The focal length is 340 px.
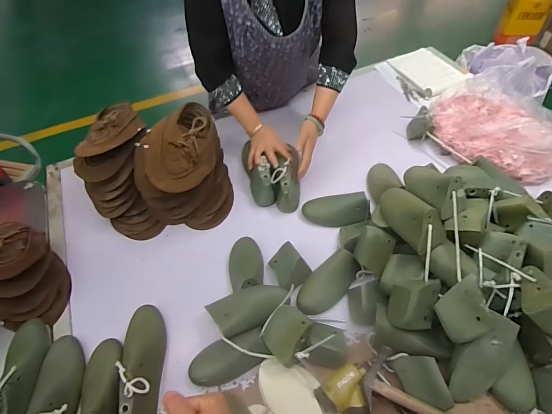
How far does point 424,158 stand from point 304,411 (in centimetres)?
79.9

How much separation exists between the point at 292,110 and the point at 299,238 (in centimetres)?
54.4

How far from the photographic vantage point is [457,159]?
39.77 inches

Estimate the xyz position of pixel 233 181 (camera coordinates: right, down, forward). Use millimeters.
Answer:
(-126, -75, 999)

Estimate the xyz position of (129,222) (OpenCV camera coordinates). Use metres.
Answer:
(-0.389, 0.041, 0.879)

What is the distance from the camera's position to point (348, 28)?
35.72 inches

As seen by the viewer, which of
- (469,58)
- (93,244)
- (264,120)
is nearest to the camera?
(93,244)

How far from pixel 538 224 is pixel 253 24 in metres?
0.78

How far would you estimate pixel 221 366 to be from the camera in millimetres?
644

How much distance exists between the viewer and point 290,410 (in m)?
0.62

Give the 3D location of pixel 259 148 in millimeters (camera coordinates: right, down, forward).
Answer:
(-48, -166, 972)

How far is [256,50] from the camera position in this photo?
0.91m

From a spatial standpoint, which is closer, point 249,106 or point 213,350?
point 213,350

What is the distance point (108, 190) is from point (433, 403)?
0.85 m

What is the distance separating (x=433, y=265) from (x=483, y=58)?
1083 millimetres

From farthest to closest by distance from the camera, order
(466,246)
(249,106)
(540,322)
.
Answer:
1. (249,106)
2. (466,246)
3. (540,322)

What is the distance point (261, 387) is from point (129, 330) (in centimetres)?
30.7

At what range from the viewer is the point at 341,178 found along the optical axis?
3.781 ft

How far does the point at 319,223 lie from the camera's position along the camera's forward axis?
35.18 inches

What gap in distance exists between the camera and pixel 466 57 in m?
1.35

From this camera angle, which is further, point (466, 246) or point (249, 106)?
point (249, 106)

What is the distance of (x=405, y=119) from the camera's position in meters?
1.12

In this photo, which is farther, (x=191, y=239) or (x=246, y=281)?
(x=191, y=239)
